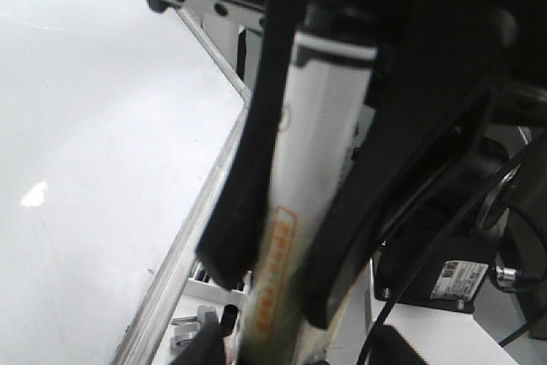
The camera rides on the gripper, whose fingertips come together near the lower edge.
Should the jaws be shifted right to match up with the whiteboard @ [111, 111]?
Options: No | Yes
No
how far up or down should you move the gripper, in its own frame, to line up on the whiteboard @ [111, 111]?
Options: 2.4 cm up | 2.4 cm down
2.4 cm up
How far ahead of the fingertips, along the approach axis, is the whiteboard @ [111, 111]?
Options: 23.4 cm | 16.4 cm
23.4 cm
